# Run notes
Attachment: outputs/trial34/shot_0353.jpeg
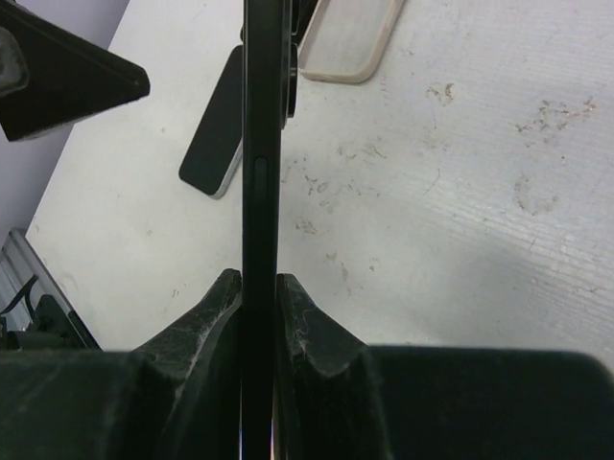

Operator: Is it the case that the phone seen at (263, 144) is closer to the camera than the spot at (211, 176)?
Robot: yes
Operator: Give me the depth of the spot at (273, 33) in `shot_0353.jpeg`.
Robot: It's about 7.8 cm away.
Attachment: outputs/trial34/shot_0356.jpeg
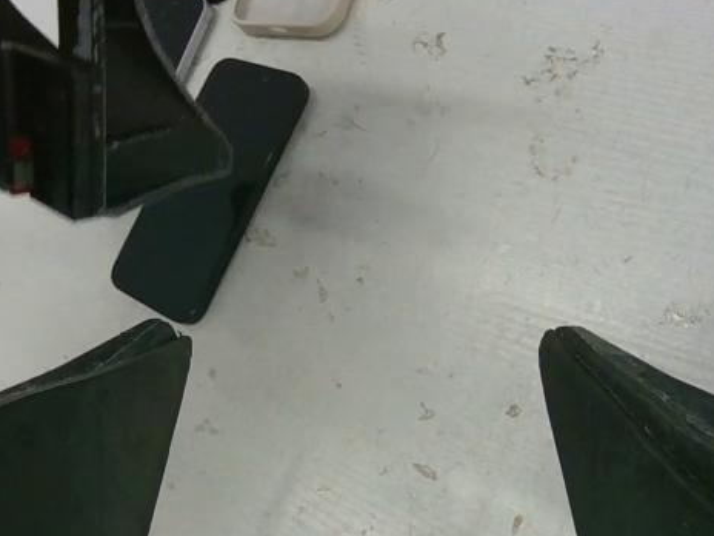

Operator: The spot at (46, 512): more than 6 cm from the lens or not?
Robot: yes
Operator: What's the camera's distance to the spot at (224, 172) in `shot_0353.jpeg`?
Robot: 38.0 cm from the camera.
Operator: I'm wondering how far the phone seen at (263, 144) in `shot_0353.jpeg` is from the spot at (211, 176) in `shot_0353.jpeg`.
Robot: I get 31.8 cm.
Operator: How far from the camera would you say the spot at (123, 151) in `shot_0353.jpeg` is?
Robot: The depth is 49.9 cm.
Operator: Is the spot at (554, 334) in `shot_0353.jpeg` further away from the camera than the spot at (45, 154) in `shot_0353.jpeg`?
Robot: no
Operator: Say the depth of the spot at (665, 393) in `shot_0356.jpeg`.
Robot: It's 9.8 cm away.
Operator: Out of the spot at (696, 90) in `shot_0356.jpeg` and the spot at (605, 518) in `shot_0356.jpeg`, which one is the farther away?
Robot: Farther: the spot at (696, 90) in `shot_0356.jpeg`
